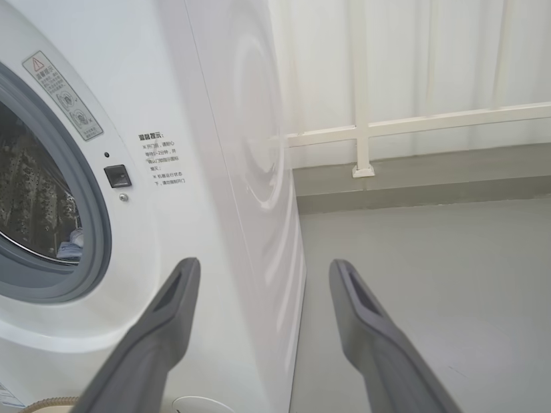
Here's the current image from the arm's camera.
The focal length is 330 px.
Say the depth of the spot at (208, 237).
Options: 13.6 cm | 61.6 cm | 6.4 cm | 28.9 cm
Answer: 28.9 cm
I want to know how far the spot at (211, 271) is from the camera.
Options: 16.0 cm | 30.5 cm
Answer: 30.5 cm
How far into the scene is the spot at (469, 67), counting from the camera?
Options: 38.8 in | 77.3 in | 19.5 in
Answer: 38.8 in
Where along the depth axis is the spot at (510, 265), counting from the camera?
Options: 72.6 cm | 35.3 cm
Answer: 72.6 cm
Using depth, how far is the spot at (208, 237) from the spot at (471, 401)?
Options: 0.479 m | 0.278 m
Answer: 0.479 m
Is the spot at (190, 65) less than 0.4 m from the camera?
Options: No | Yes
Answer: Yes
